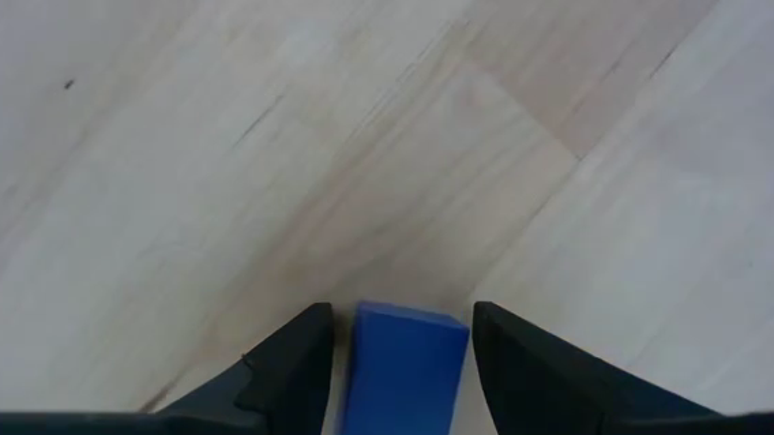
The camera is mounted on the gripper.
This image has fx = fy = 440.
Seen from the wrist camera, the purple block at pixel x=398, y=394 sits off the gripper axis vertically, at 1.3 cm down.
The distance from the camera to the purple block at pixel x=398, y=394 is 10.4 cm.
